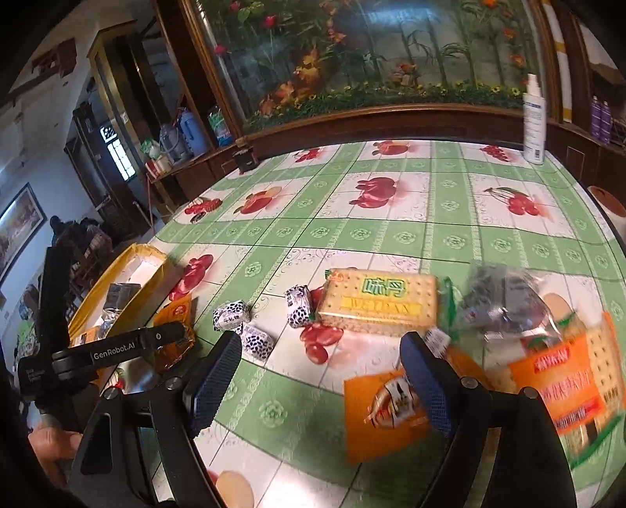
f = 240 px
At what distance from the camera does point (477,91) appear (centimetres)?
69.5 cm
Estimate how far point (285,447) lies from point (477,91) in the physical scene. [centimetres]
132.8 cm
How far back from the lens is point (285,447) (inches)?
4.9 in
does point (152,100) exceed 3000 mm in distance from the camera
no
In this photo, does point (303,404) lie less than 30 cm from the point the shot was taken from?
yes
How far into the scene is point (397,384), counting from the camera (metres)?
0.124 m
